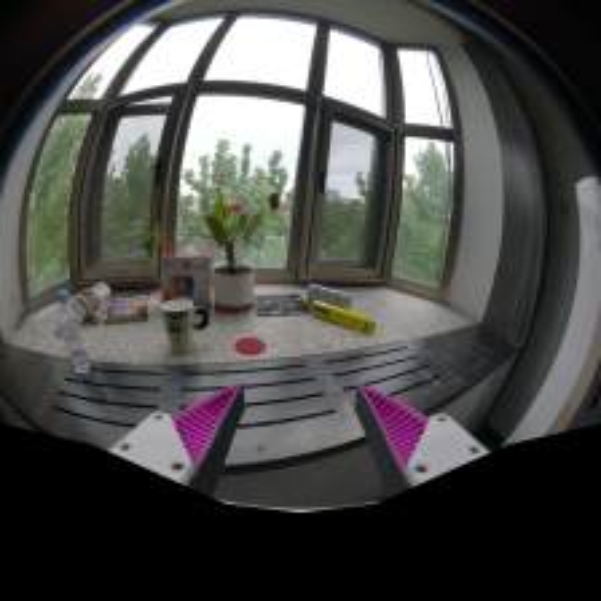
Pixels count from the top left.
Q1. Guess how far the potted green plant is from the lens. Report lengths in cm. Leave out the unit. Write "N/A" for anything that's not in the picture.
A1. 86.0

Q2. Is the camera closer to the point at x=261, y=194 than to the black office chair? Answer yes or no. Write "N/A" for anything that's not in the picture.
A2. N/A

